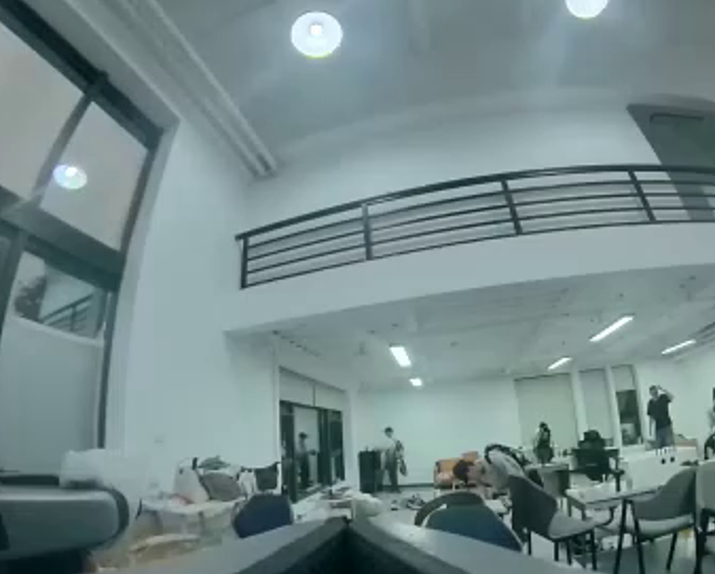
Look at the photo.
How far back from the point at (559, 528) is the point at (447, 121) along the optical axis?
3.31 m
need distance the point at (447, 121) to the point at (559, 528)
5.67 m
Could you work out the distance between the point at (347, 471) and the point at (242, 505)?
5.35 m
